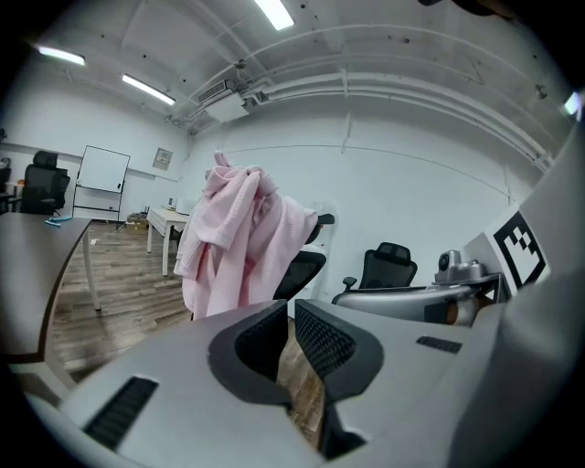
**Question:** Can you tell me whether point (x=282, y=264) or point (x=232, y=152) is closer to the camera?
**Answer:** point (x=282, y=264)

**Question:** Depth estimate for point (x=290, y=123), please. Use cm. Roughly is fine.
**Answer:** around 181 cm

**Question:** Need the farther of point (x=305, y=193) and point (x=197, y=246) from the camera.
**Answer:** point (x=305, y=193)

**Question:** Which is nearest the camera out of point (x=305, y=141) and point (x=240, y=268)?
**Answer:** point (x=240, y=268)

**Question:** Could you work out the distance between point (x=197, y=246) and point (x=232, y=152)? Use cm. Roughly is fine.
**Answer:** around 281 cm

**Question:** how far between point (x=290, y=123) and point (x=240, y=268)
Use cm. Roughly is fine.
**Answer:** around 240 cm

